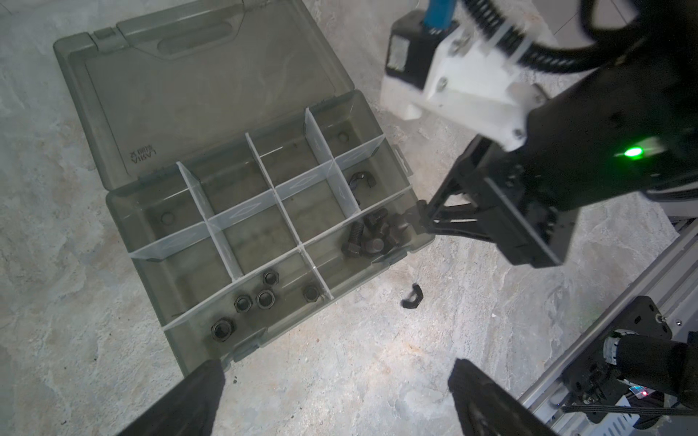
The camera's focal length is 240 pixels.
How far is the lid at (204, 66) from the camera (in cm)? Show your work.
Real span ≈ 30.2 cm
Edge pixels: (79, 117), (314, 23)
Span in the image = √((314 − 79)² + (117 − 23)²) = 253 px
Depth = focal length × real span / span in the image = 240 × 30.2 / 253 = 28.6 cm
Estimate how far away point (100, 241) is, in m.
0.267
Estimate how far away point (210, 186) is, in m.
0.291
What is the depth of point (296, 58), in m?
0.338
